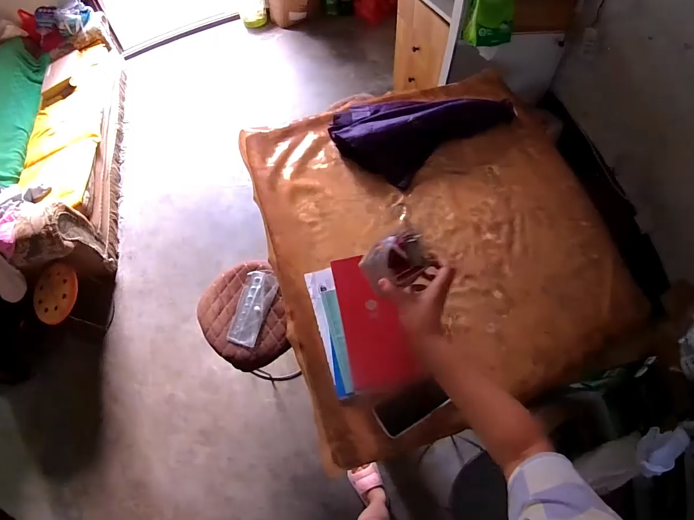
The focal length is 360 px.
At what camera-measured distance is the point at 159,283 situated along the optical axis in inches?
60.65

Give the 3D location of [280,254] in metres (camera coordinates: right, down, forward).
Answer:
(-0.140, -0.012, 0.752)

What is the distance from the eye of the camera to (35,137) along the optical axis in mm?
1503

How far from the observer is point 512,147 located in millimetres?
931

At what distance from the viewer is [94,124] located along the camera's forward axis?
5.102 feet

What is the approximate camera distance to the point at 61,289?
119.5cm

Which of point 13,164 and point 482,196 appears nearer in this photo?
point 482,196

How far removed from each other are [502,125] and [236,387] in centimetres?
136.7

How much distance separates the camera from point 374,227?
0.774 metres

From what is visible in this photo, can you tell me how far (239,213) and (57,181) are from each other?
0.979 metres

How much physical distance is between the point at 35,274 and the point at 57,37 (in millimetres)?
1986

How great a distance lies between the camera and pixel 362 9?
9.163 feet

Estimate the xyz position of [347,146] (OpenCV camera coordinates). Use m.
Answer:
(0.005, -0.264, 0.813)

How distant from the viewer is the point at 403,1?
132.5cm

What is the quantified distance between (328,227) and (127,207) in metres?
1.511

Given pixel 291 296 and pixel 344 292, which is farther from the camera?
pixel 291 296

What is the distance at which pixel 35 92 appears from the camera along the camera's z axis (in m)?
1.552

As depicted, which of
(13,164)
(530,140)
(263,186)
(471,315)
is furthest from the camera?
(13,164)

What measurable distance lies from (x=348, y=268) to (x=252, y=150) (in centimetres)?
45.1

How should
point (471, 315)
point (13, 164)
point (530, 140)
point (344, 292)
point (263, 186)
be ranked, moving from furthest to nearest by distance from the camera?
1. point (13, 164)
2. point (530, 140)
3. point (263, 186)
4. point (471, 315)
5. point (344, 292)

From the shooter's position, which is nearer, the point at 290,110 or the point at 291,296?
the point at 291,296

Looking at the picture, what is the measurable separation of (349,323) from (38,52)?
2988mm

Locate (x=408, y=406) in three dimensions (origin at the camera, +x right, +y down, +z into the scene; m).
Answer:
(0.141, 0.316, 0.728)
